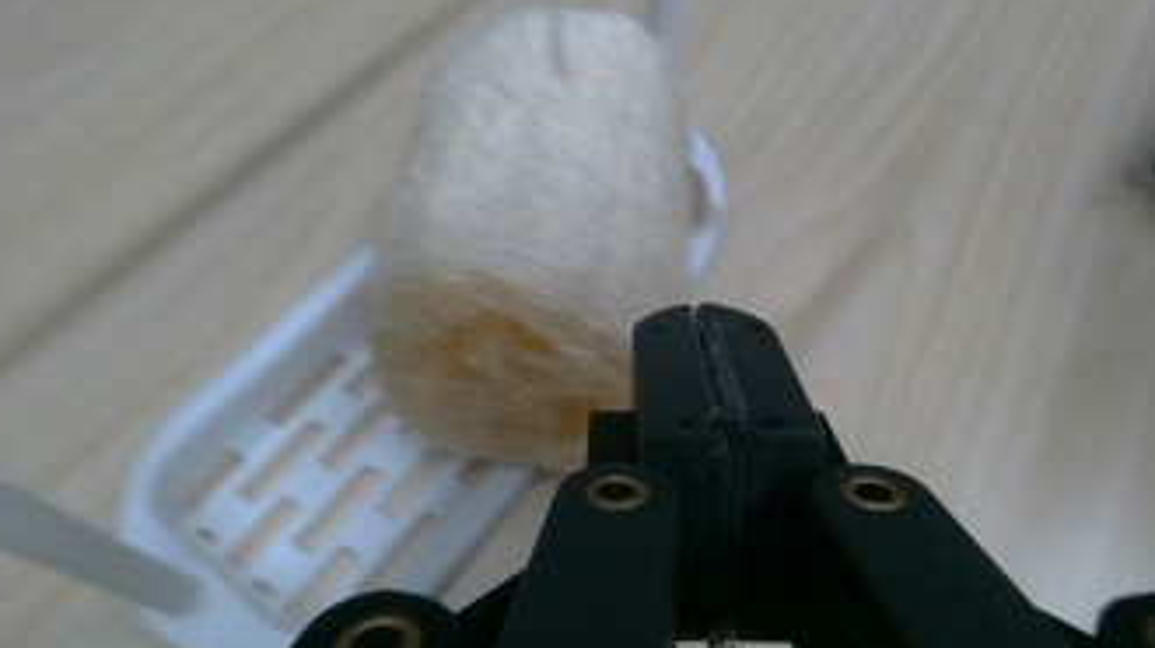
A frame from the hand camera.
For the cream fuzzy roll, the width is 59mm.
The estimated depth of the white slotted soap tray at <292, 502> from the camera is 169mm.
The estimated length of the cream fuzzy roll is 97mm.
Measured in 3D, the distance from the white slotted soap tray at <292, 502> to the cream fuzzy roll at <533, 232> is 87mm.
